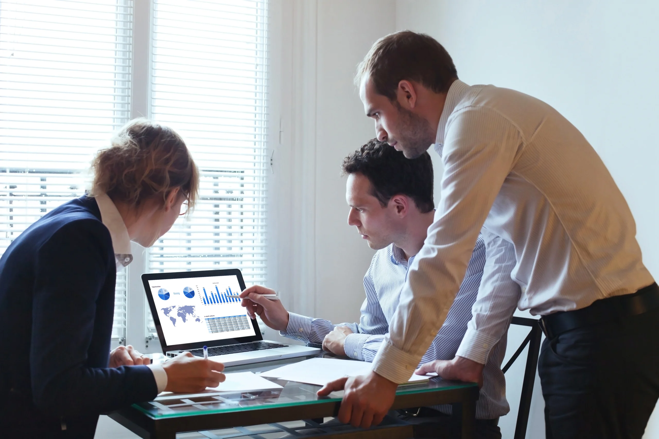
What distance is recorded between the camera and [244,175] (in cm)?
297

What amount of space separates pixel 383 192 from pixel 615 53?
0.90 meters

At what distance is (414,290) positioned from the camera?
1175 millimetres

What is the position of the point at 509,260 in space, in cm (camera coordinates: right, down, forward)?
(45, 10, 145)

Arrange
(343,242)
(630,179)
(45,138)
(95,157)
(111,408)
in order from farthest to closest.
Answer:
(343,242)
(45,138)
(630,179)
(95,157)
(111,408)

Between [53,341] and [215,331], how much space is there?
102 centimetres

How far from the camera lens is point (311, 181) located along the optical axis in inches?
119

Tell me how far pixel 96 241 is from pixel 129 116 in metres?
1.77

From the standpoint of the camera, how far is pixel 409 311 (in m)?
1.16

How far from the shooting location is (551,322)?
1.28 meters

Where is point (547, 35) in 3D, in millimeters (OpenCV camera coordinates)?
(835, -707, 2209)

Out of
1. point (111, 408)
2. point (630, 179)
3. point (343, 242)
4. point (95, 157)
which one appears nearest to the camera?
point (111, 408)

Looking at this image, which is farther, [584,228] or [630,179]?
[630,179]

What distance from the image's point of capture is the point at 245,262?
299 centimetres

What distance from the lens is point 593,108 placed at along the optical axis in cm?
201

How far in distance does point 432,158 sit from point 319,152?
0.59 m

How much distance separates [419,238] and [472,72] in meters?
1.10

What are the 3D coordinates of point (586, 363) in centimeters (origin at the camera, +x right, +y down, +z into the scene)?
(53, 30, 119)

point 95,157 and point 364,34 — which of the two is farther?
point 364,34

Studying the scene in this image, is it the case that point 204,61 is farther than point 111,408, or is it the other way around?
point 204,61

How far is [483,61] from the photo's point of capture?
8.42ft

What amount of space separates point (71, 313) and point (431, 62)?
99 cm

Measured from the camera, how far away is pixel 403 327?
1.16 metres
